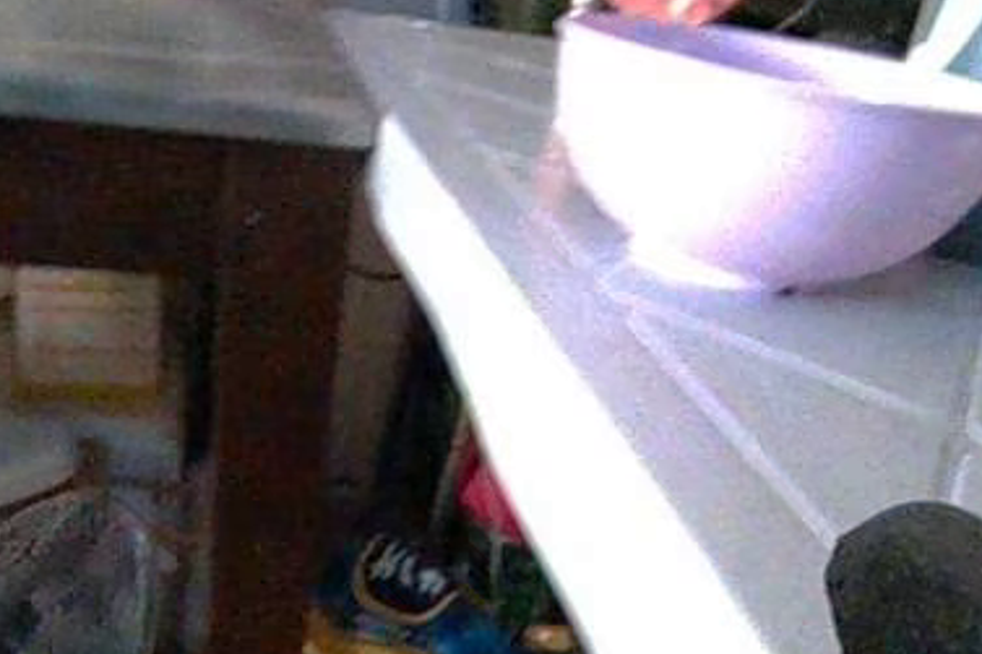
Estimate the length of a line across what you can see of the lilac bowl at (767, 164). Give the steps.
Real size ≈ 12.4 cm
Endpoints: (552, 123), (974, 204)
Apparent size = √((974 − 552)² + (204 − 123)²) = 430 px
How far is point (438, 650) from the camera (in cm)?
89.0
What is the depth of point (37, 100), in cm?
43.2
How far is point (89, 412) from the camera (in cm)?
97.6
